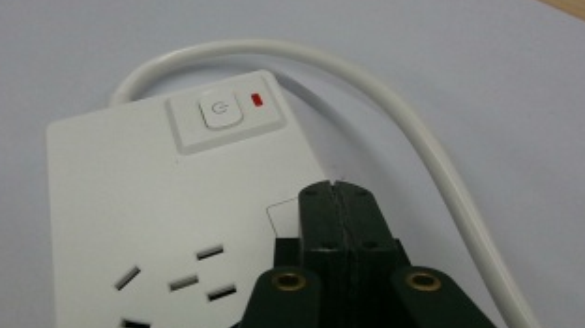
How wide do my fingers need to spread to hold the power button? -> Approximately 12 mm.
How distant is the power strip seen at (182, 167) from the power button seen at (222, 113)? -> Approximately 24 mm.
